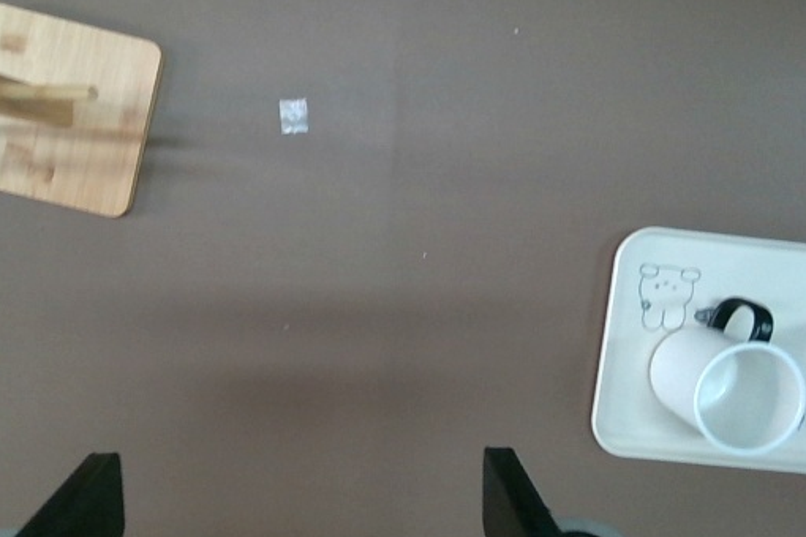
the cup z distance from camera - 57.9 cm.
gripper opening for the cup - 9.8 cm.
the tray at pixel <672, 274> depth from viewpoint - 57.6 cm.
